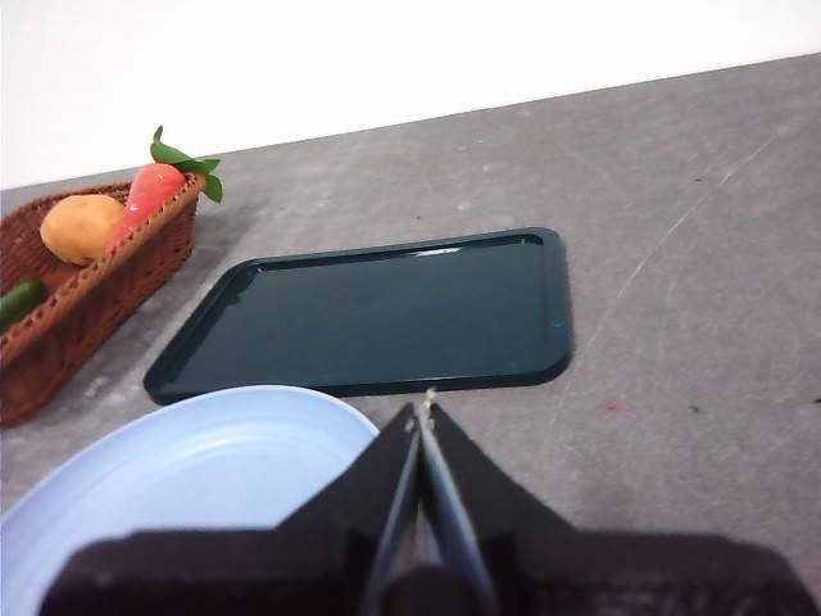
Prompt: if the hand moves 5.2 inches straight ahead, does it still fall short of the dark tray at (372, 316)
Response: Yes

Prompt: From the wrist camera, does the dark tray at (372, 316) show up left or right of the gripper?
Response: My answer: left.

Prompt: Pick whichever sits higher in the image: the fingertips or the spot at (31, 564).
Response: In the image, the fingertips appear higher than the spot at (31, 564).

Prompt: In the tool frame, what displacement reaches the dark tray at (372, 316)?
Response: You'd move 1.3 inches left, 2.9 inches down and 9.9 inches forward.

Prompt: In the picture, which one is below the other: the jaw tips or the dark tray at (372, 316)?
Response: In the picture, the jaw tips are below the dark tray at (372, 316).

